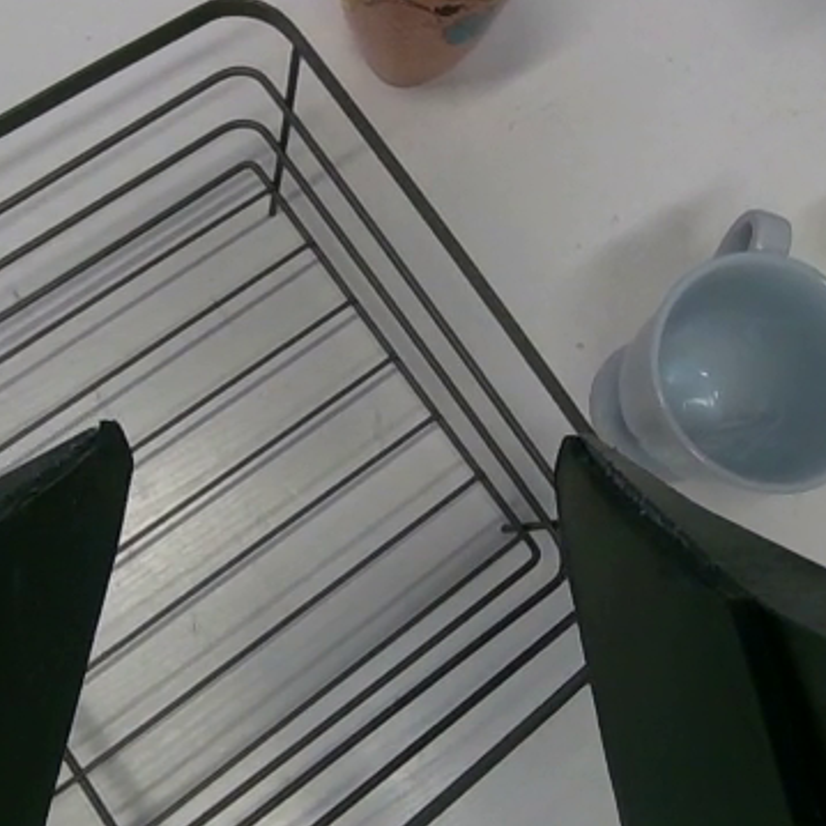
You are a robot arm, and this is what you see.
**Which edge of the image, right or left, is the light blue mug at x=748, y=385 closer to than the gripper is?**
Right.

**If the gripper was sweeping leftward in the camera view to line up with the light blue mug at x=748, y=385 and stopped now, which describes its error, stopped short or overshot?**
Overshot.

